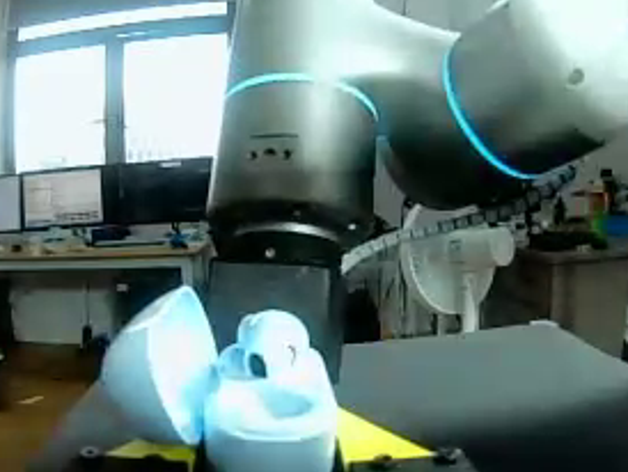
From where the picture was taken, the case at pixel 269,422 is about 8.6cm away.
In the real scene, the spot at pixel 81,340 and the case at pixel 269,422 are separated by 308.3cm, point to point.
In this image, the depth of the spot at pixel 454,136 is roughly 25.7cm.
